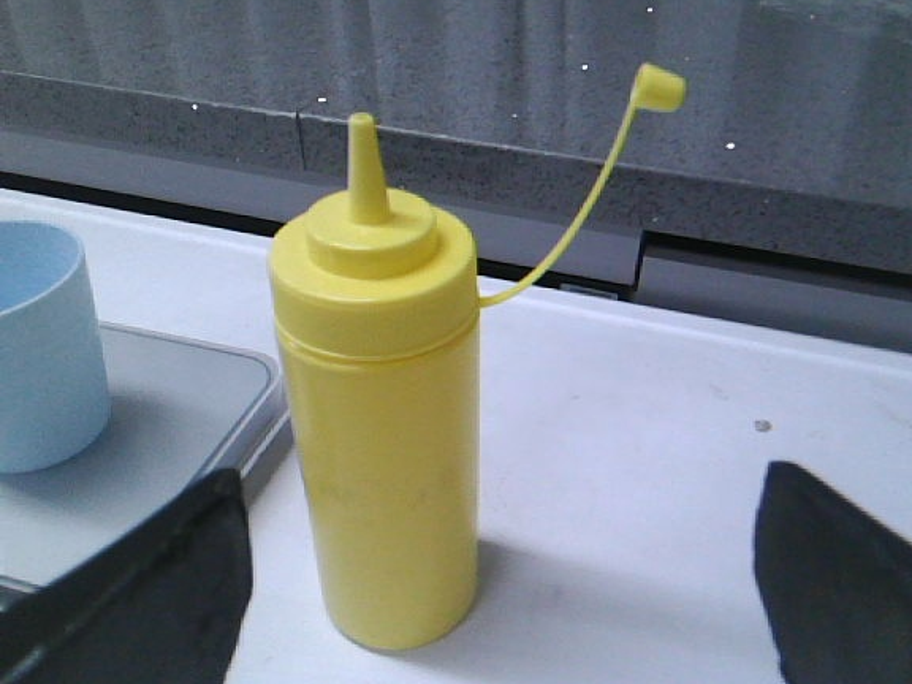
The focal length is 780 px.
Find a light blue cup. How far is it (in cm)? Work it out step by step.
Pixel: (54, 388)
Edges: (55, 227), (55, 463)
Size in pixels = 463 - 227 = 236 px
Actual size ≈ 9.5 cm
Distance = focal length * actual size / size in pixels = 780 * 9.5 / 236 = 31.4 cm
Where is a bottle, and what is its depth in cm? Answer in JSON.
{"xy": [374, 269], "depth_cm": 21.5}
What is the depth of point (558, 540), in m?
0.345
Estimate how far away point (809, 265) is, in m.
0.475
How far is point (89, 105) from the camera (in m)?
0.534
